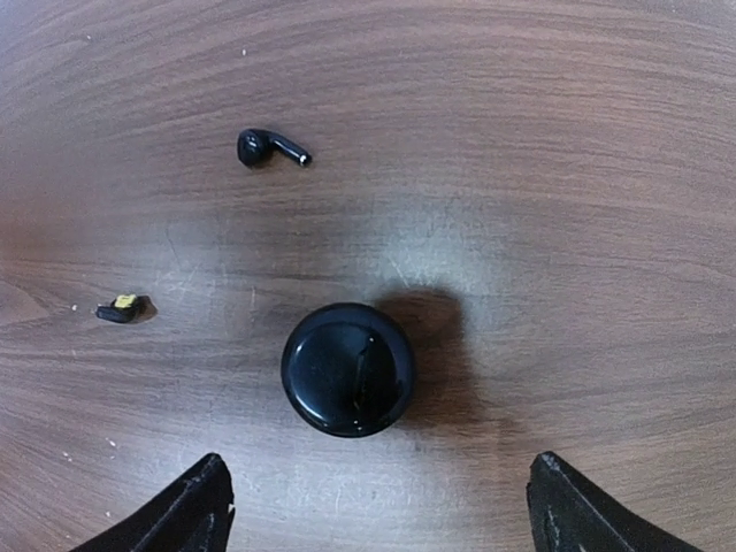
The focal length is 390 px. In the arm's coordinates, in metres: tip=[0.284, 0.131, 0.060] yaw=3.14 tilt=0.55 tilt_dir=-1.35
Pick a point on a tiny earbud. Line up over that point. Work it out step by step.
Tiny earbud: at (257, 144)
Going straight down, the gripper lands at: (397, 429)
Error right in the picture ≈ -0.055 m
Error up in the picture ≈ 0.116 m
Picture right, in the arm's axes = (cos(yaw), sin(yaw)) = (cos(3.14), sin(3.14)) = (-1.000, 0.002)
Picture up, in the arm's axes = (-sin(yaw), cos(yaw)) = (-0.002, -1.000)
Move = error right × picture right + error up × picture up = -0.055 × (-1.000, 0.002) + 0.116 × (-0.002, -1.000) = (0.055, -0.116) m
Goal = tip + move = (0.284, 0.131) + (0.055, -0.116) = (0.339, 0.015) m
Distance to move = √(0.055² + (-0.116)²) = 0.128 m
Lined up before moving (within 0.02 m)? 0.128 ≥ 0.02, so no
